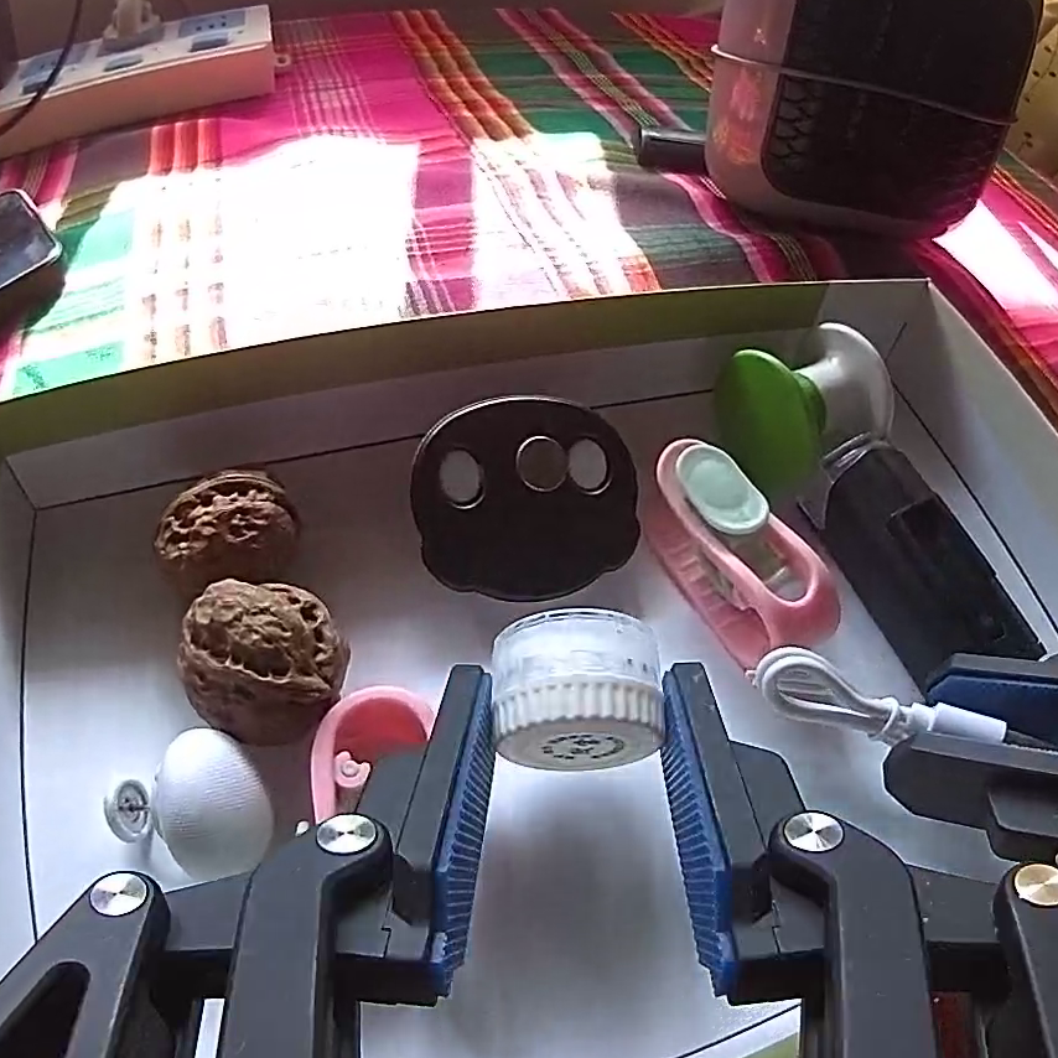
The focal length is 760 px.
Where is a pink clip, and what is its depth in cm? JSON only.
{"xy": [748, 616], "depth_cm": 15.0}
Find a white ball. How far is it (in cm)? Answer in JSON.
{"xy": [212, 807], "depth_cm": 9.7}
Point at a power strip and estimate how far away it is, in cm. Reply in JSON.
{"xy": [218, 57], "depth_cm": 26.5}
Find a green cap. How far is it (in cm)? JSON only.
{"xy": [769, 409], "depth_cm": 16.5}
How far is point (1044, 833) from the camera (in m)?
0.093
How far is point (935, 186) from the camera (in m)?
0.241
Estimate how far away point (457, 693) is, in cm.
10.8
